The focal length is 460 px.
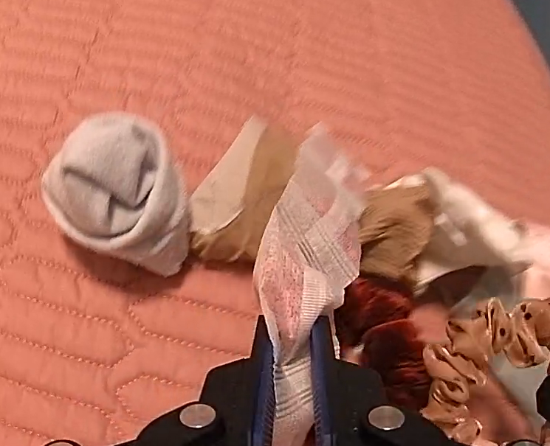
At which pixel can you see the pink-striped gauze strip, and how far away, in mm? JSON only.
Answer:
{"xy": [304, 248], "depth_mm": 138}

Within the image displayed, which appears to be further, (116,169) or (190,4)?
(190,4)

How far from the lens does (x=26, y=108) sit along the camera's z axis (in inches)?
8.61

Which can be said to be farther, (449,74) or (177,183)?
(449,74)

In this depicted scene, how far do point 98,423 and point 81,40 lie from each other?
0.224 metres

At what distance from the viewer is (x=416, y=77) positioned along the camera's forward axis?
0.319 meters

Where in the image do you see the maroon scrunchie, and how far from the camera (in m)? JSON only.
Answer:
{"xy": [382, 326], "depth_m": 0.170}

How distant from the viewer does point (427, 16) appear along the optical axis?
0.380 metres

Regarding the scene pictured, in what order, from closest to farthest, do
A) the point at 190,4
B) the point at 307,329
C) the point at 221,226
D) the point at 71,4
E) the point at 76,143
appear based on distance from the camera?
1. the point at 307,329
2. the point at 76,143
3. the point at 221,226
4. the point at 71,4
5. the point at 190,4

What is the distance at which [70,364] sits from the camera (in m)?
0.166

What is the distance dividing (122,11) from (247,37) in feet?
0.296

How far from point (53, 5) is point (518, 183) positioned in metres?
0.354

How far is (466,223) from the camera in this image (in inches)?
7.50

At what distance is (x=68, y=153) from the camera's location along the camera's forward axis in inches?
6.32

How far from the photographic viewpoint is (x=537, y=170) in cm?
30.8

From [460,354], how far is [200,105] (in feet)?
0.615

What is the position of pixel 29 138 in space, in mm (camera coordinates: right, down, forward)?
(-129, -43, 211)

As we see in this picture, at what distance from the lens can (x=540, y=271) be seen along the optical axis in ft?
0.656

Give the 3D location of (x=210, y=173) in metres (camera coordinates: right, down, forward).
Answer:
(-0.030, -0.023, 0.208)
